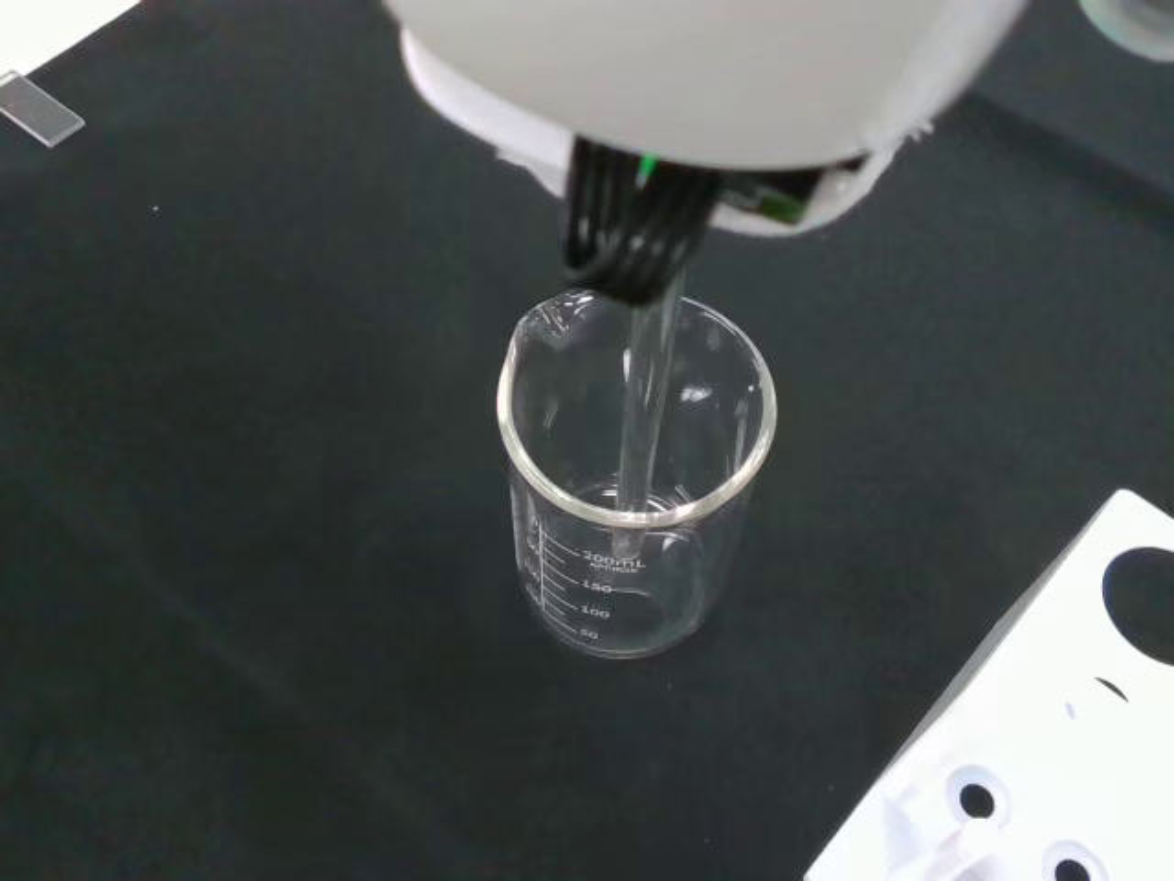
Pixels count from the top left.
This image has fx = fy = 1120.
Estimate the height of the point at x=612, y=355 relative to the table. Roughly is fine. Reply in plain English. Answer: It's 7 centimetres up.
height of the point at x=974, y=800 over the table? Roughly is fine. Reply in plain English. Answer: Its height is 0 centimetres.
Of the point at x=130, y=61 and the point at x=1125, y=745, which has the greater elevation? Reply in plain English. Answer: It's the point at x=1125, y=745.
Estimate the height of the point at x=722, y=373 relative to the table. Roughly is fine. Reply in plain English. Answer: It's 9 centimetres up.
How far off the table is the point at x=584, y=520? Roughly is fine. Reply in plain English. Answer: It's 9 centimetres up.
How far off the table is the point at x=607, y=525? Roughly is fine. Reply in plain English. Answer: Its height is 9 centimetres.
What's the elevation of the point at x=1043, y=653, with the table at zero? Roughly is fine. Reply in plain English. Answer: It's 9 centimetres up.
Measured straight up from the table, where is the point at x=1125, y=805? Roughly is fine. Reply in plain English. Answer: Its height is 8 centimetres.
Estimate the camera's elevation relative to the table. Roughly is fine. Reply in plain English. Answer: The camera is at 33 centimetres.
